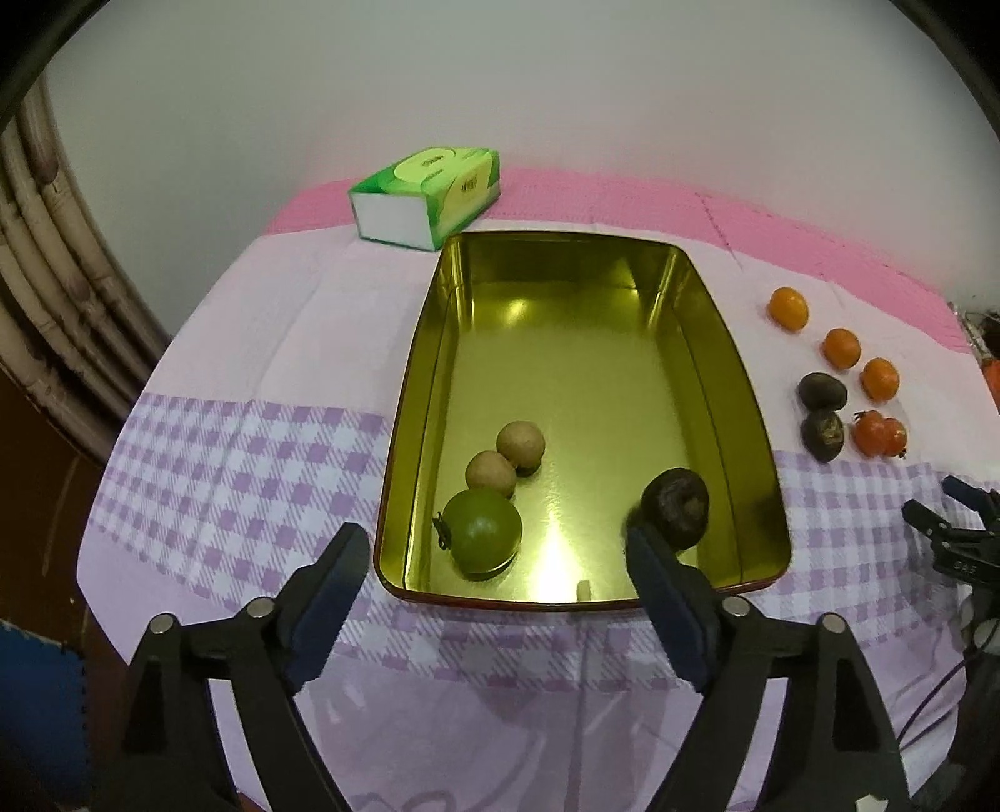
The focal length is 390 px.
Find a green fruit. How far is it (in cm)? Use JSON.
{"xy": [477, 525], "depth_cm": 15.6}
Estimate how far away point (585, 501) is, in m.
0.193
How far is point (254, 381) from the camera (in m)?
0.246
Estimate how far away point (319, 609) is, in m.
0.072
